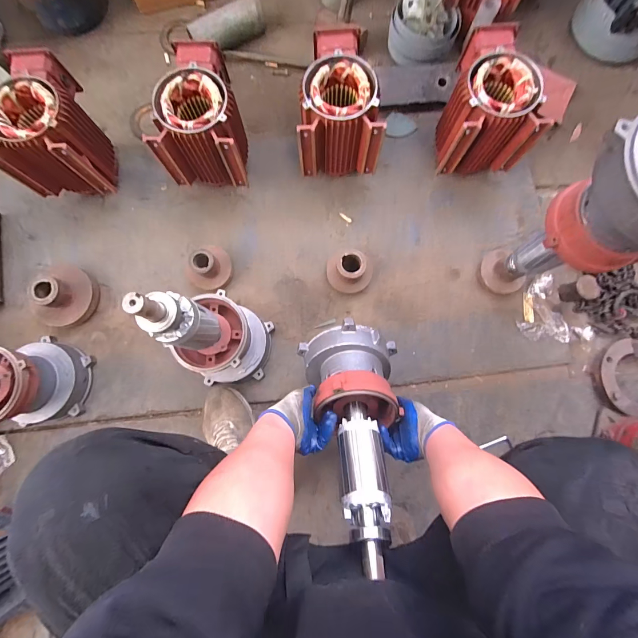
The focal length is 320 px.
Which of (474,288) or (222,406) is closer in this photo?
(222,406)

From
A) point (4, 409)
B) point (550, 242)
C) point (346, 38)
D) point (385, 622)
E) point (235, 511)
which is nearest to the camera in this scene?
point (385, 622)

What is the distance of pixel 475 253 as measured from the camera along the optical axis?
2.791 ft

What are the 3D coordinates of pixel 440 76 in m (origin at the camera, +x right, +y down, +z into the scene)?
(0.346, -0.690, 0.906)

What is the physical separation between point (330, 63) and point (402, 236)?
1.395 ft

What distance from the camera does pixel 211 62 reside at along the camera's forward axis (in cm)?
73.1

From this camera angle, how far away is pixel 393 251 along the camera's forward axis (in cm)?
85.3

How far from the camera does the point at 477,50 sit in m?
0.732

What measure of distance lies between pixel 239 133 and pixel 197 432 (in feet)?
2.487

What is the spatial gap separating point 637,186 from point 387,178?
0.569 meters

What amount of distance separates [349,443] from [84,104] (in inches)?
46.90

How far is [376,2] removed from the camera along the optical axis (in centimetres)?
100.4

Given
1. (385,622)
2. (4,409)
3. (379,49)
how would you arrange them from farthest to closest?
(379,49), (4,409), (385,622)

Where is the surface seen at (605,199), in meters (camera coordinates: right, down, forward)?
(0.397, -0.165, 0.440)

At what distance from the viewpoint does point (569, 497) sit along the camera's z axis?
37.0 centimetres

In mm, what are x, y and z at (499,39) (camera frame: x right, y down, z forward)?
(415, -642, 729)

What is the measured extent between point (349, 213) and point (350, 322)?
0.372 m

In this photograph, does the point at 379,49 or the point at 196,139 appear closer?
the point at 196,139

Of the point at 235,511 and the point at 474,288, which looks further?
the point at 474,288

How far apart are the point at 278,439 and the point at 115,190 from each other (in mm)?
824

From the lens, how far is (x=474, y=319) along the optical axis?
822mm

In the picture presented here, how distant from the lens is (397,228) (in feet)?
2.812
